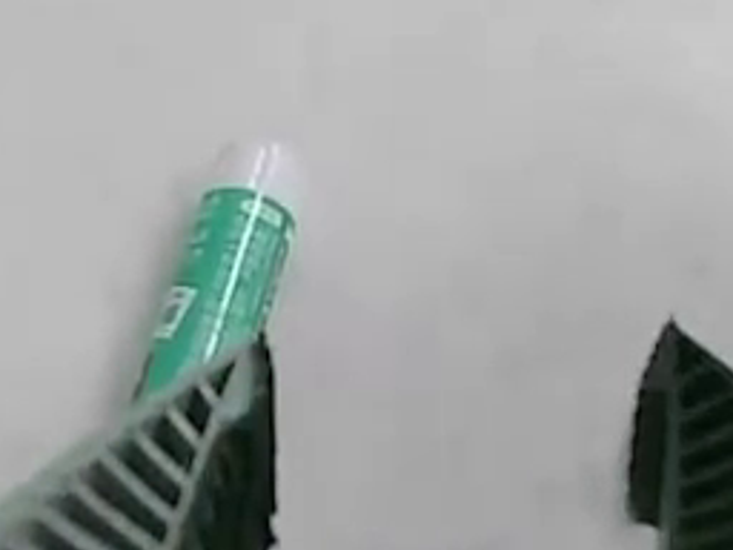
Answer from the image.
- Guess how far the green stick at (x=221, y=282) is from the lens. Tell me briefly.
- It's 23.8 cm away.
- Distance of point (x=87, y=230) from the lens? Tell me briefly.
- Approximately 26.5 cm.
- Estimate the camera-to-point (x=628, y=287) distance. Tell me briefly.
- Approximately 25.5 cm.
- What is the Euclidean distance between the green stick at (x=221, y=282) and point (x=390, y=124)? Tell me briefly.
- roughly 6.0 cm
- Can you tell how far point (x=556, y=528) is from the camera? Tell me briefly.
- The depth is 23.2 cm.
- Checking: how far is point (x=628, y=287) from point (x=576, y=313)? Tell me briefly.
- ~1.2 cm
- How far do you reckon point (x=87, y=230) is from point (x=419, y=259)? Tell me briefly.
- Approximately 6.8 cm.
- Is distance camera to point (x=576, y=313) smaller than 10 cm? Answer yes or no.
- No
